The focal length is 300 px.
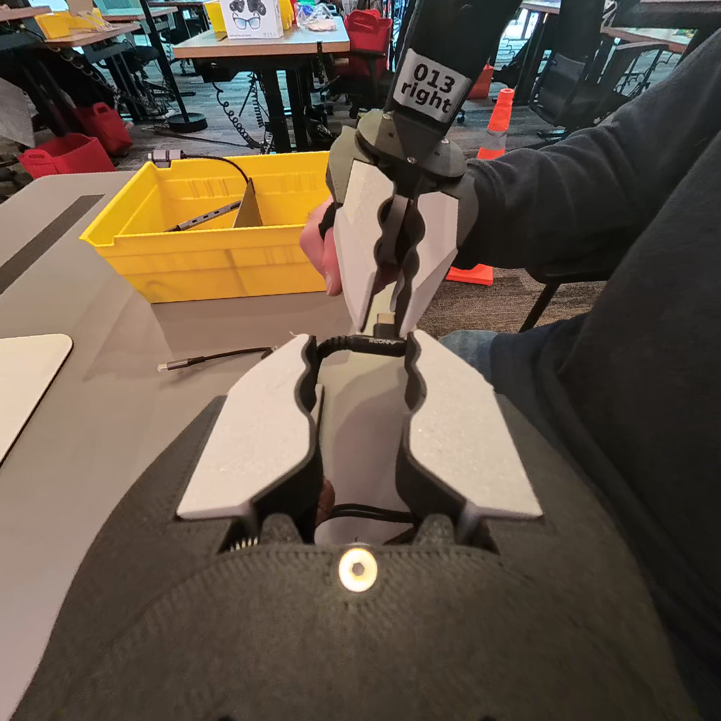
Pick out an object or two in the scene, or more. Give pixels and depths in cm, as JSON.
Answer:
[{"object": "yellow bin", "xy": [202, 249], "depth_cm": 34.2}, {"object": "grey table", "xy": [97, 429], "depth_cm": 29.5}, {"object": "silver plug", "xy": [178, 365], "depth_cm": 32.5}]

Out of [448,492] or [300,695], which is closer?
[300,695]

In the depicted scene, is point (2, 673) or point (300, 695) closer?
point (300, 695)

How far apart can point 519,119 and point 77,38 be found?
3.660m

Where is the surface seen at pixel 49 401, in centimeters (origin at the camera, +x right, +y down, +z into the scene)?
(-32.5, 4.3, 31.5)

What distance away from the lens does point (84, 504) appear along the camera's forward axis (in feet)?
0.832

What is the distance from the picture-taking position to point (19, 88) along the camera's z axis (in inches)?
88.18

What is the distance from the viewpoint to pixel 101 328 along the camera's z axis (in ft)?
1.251

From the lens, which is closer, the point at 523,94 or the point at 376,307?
the point at 376,307

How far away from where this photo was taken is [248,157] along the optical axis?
17.74 inches

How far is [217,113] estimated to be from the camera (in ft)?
11.325

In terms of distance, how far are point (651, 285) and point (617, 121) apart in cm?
20.2

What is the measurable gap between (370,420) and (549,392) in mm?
172

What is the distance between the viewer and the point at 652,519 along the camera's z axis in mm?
205

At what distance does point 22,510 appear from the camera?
251mm

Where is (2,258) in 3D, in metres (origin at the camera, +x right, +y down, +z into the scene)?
(-0.568, -0.162, 0.481)

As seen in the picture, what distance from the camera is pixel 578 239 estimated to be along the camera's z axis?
0.318 meters

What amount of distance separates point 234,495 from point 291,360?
0.051 meters
